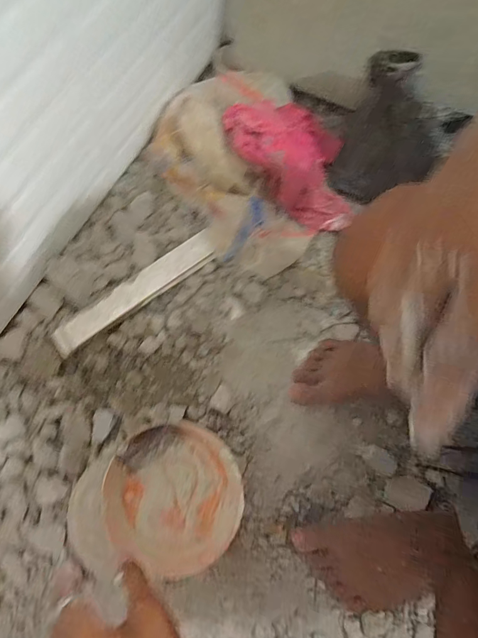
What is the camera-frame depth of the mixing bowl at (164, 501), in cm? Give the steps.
Edge pixels: (173, 423), (173, 581)
Actual span across the line of sight: about 21.0 cm
Apparent span = 581 - 423 = 158 px
Focal length: about 380 px
Distance from the camera = focal length * actual span / apparent span = 380 * 21.0 / 158 = 50.5 cm
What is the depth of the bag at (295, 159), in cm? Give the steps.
Edge pixels: (240, 102), (338, 231)
Actual span across the line of sight: about 29.0 cm
Apparent span = sqrt((338 - 240)^2 + (231 - 102)^2) = 162 px
Distance from the camera = focal length * actual span / apparent span = 380 * 29.0 / 162 = 68.0 cm
